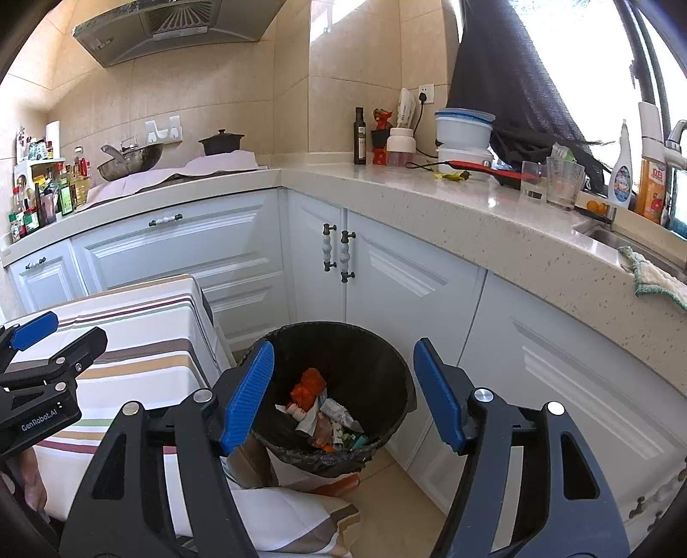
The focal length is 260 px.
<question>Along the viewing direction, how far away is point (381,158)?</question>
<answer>Maybe 37.9 in.</answer>
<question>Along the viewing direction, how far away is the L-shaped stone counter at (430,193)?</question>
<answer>Maybe 12.7 in.</answer>
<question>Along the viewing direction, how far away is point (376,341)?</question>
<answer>Maybe 17.5 in.</answer>
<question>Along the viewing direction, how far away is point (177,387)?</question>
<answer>Maybe 9.6 in.</answer>
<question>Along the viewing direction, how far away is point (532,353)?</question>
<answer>Maybe 9.6 in.</answer>
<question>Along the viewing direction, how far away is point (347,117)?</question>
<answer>Maybe 35.5 in.</answer>
